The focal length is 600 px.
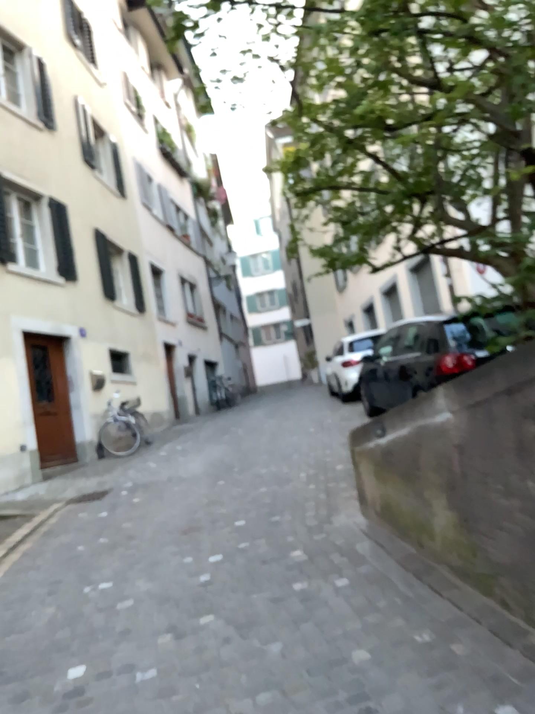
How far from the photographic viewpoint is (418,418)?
3471 millimetres

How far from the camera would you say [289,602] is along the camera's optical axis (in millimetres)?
3279

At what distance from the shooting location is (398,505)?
12.5ft

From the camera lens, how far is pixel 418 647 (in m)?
2.63

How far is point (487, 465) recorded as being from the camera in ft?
9.30

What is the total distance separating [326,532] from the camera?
420 cm

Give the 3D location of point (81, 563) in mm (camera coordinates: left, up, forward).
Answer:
(1417, -1635, 4613)

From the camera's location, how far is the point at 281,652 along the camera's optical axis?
2801 millimetres

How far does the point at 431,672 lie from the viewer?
7.99 feet

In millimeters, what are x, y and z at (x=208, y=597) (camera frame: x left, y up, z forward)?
(336, -1452, 3543)

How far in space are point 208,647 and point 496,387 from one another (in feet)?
6.16

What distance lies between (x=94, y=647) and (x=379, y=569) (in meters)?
1.62

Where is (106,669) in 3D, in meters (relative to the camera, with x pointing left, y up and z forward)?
(0.79, -1.57, 2.97)

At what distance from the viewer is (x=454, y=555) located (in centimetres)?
317
